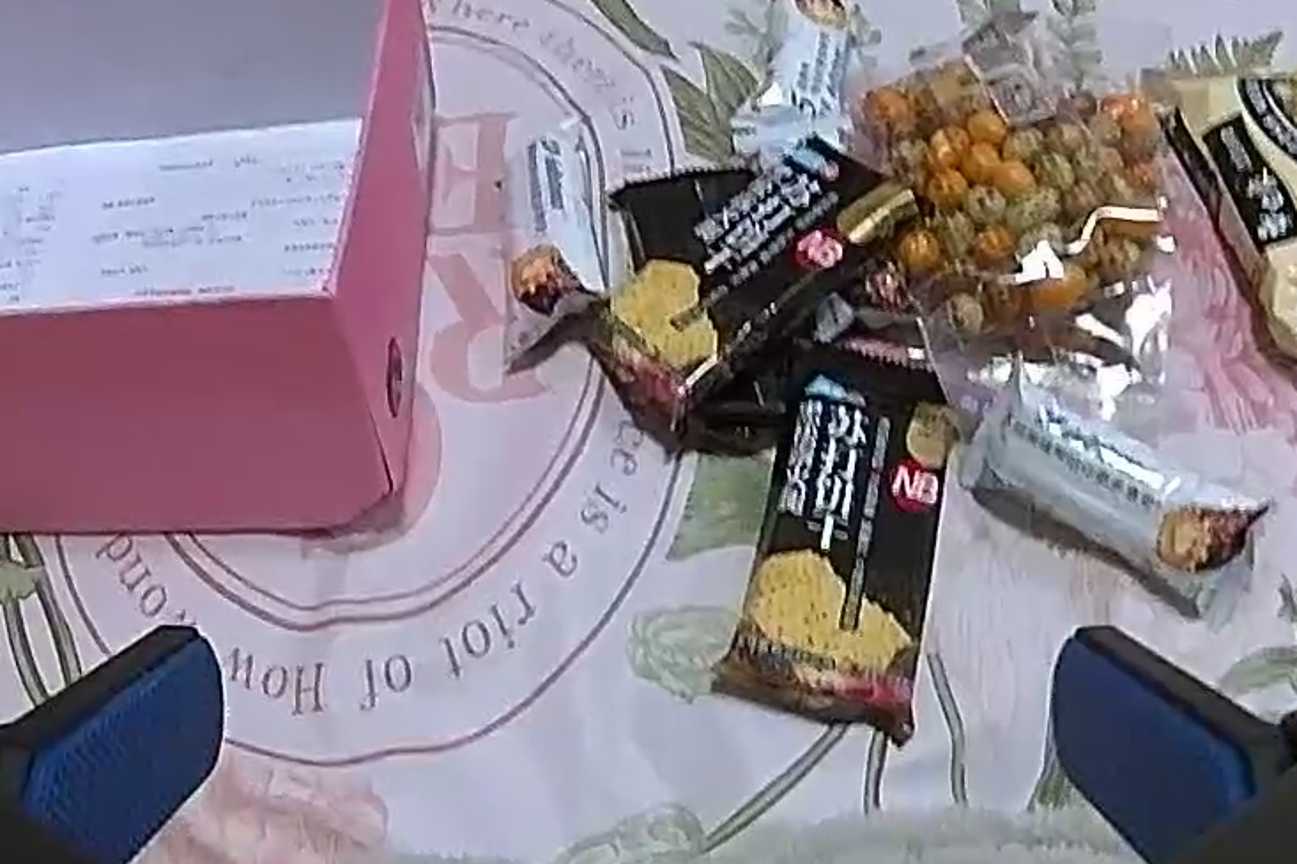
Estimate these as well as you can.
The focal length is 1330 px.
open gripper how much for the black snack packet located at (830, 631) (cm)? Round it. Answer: 5 centimetres
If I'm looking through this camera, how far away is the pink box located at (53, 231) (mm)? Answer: 515 millimetres
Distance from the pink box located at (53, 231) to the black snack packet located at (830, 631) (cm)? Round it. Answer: 35 centimetres
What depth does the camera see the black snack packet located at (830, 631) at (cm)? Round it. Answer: 38 centimetres
